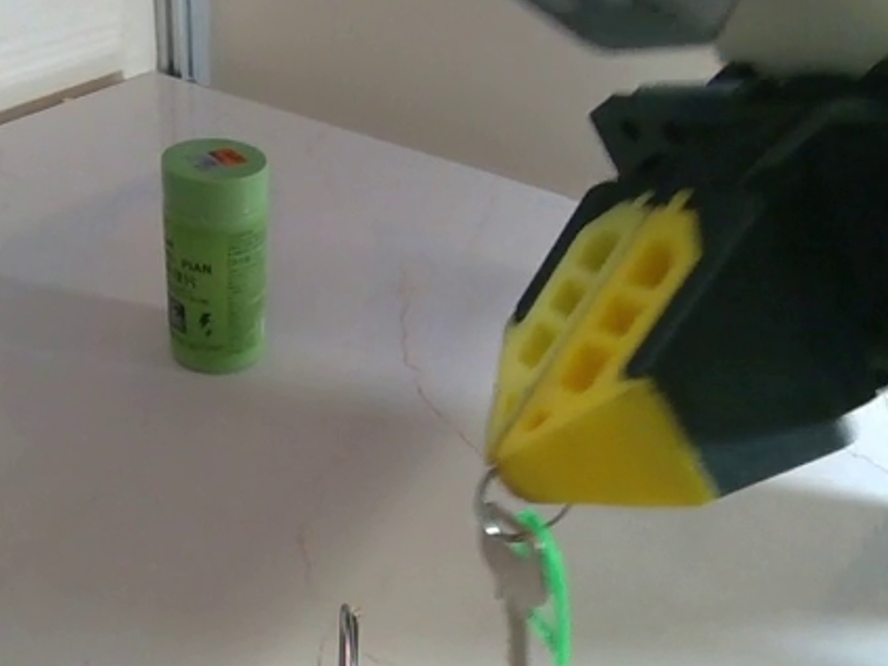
[request] Would a left-to-right scan of this photo reach the green cylinder located at (214, 179) before the small silver key located at (522, 587)?
[reply] yes
[request] Picture a shutter sliding up over the image from the bottom. Which gets covered first: the small silver key located at (522, 587) or the green cylinder located at (214, 179)?
[reply] the small silver key
[request] Which side edge of the image does the small silver key located at (522, 587) manage to be nearer to than the green cylinder located at (214, 179), left or right?
[reply] right
